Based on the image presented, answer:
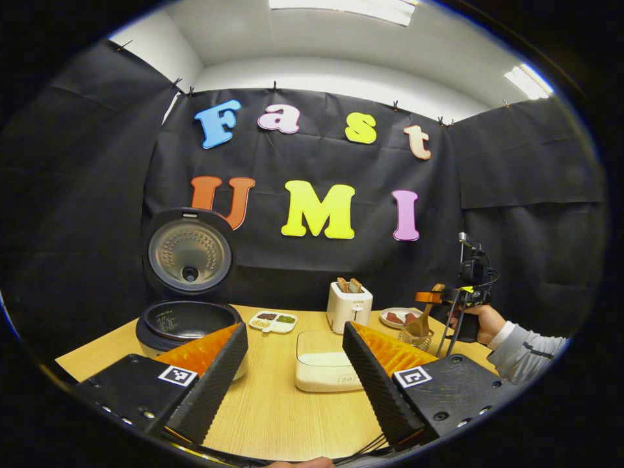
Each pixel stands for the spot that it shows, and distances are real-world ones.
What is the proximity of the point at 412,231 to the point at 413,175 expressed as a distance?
321mm

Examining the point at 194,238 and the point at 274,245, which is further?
the point at 274,245

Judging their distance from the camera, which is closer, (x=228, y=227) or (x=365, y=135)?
(x=228, y=227)

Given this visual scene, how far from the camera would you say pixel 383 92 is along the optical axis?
3.196 ft

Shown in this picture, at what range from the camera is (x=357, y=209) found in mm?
936

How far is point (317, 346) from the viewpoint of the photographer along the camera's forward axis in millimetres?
446

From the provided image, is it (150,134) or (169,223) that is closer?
(169,223)

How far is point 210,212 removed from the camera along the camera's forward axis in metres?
0.387

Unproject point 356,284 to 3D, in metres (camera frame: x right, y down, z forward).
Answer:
(0.148, 0.188, 0.657)

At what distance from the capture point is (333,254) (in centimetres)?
92.2

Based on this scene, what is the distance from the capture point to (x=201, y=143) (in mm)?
836

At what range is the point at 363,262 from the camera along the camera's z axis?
0.916m

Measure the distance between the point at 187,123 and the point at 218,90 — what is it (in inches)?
12.93

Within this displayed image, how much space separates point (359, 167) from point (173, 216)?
33.08 inches

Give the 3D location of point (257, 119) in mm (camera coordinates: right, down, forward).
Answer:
(-269, -659, 880)

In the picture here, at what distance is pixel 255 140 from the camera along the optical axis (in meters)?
0.881

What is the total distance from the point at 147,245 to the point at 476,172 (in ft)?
4.445
